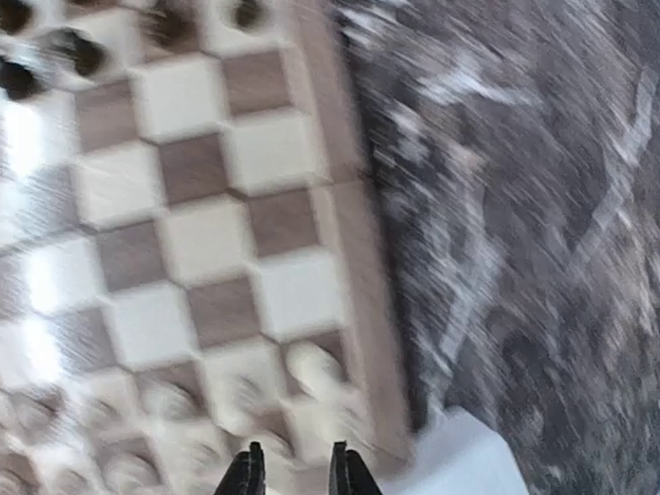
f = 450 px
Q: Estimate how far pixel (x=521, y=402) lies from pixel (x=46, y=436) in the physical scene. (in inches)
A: 9.8 inches
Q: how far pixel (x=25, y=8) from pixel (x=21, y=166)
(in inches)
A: 2.7 inches
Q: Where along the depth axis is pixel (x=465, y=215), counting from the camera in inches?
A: 8.7 inches
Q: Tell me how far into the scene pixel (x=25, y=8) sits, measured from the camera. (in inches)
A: 5.5 inches
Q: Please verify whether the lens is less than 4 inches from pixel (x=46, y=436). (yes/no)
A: no
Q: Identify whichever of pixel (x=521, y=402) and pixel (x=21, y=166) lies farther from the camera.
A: pixel (x=521, y=402)
